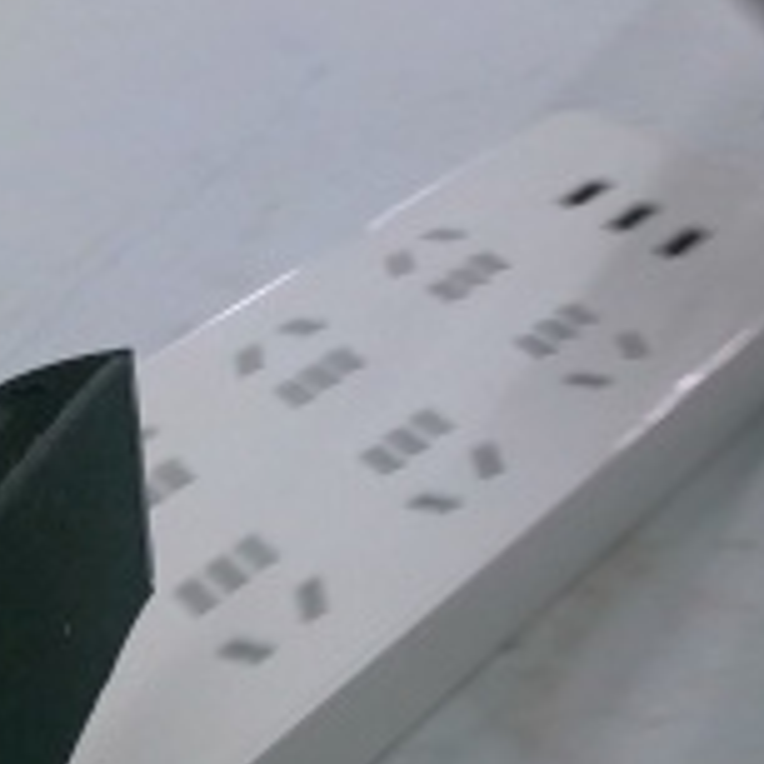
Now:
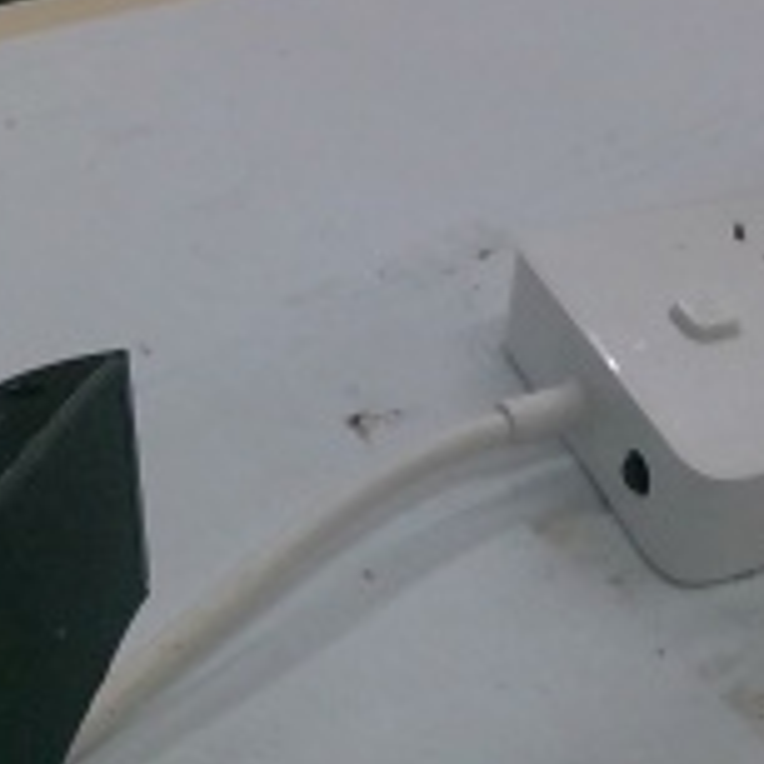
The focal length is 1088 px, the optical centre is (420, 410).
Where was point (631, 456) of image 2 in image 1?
out of view
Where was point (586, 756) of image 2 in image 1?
out of view
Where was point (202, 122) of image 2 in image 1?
out of view
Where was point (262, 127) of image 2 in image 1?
out of view
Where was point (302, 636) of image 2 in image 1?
out of view
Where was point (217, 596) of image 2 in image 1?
out of view
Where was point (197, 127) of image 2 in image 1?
out of view
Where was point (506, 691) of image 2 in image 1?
out of view
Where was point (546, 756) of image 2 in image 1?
out of view
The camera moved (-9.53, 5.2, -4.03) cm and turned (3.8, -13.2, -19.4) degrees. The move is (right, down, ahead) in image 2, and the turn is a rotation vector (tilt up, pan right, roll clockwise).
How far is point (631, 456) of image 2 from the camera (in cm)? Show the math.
In image 1: out of view, so can't triangulate
Estimated depth ≈ 21.3 cm
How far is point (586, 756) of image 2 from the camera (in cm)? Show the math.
In image 1: out of view, so can't triangulate
Estimated depth ≈ 18.2 cm
